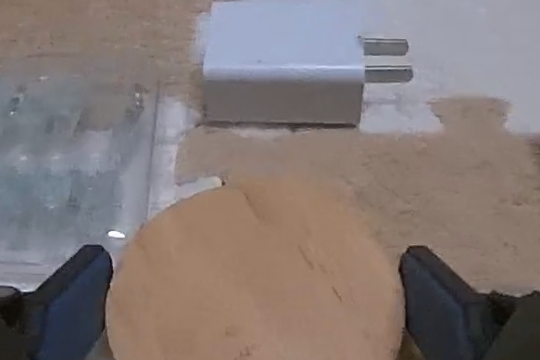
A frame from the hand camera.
Q1. In the wrist camera image, which vertical direction is the white charger plug from the round wooden disc? Reply with down or up.
A1. Up

Q2. Hey, quick question: would the white charger plug be narrow enough for the gripper if the fingers open to 20 millimetres?
A2. No

